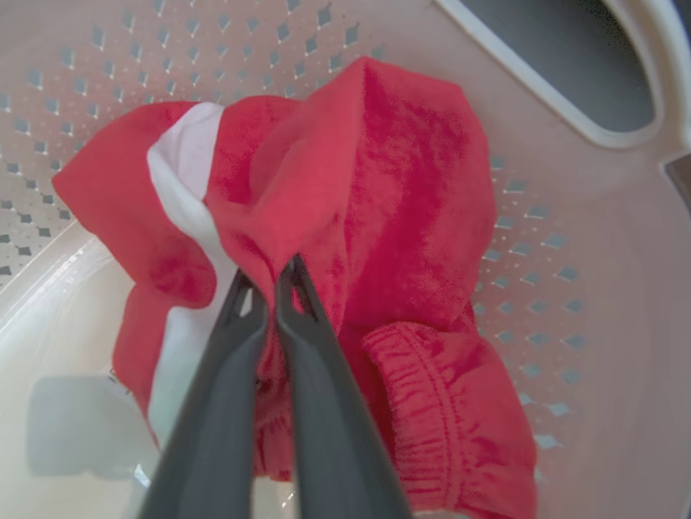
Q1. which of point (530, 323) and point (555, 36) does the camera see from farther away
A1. Point (530, 323), I'd say.

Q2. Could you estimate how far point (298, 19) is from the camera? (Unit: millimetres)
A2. Maybe 134 mm.

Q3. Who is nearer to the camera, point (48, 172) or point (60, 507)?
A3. Point (48, 172) is nearer.

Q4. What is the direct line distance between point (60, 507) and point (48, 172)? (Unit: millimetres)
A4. About 157 mm apart.

